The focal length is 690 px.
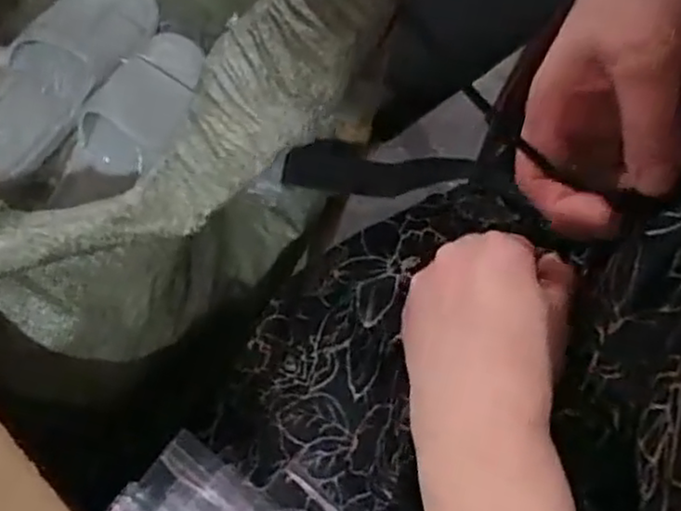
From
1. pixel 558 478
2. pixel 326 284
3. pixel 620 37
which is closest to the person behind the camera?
pixel 558 478

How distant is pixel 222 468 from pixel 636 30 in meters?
0.281

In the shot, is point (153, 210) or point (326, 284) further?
point (326, 284)

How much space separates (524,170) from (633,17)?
0.080 meters

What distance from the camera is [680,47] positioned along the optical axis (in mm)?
300

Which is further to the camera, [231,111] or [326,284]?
[326,284]

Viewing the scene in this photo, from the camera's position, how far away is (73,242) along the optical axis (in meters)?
0.401

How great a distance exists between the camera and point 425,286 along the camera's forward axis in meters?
0.347

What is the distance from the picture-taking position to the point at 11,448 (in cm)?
35.6

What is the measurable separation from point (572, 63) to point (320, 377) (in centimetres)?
25.1

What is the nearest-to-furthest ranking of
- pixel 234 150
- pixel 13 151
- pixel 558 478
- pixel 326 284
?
pixel 558 478 < pixel 234 150 < pixel 326 284 < pixel 13 151

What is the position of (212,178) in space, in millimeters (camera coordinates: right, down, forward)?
(-84, -50, 440)

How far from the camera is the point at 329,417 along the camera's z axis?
45.8 cm

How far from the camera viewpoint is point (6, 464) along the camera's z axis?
0.351 m

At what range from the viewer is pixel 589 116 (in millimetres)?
341

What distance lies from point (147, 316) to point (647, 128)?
0.347 metres

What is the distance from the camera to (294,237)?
702 millimetres

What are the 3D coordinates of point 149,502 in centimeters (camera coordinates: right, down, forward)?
(-9.7, 12.5, 34.6)

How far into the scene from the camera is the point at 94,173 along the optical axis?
65.6 cm

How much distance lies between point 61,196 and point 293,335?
11.58 inches

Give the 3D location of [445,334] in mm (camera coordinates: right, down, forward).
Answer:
(45, 35, 319)

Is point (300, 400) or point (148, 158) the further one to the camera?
point (148, 158)

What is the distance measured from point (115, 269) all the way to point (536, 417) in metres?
0.297
